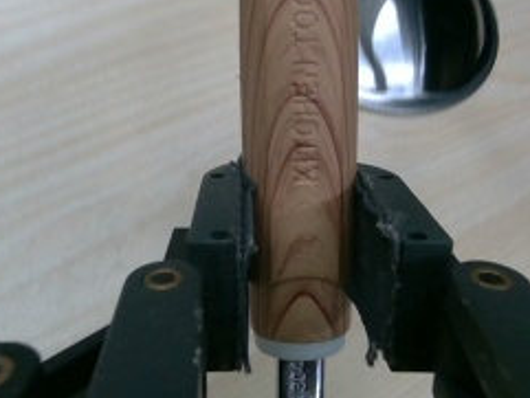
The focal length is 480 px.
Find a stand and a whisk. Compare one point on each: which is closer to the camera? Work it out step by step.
Stand: pixel (436, 27), depth ~ 26.9 cm
Whisk: pixel (300, 104), depth ~ 9.1 cm
Comparison: 9.1 < 26.9
Answer: whisk
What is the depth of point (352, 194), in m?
0.10
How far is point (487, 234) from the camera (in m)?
0.23
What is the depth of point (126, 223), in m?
0.19
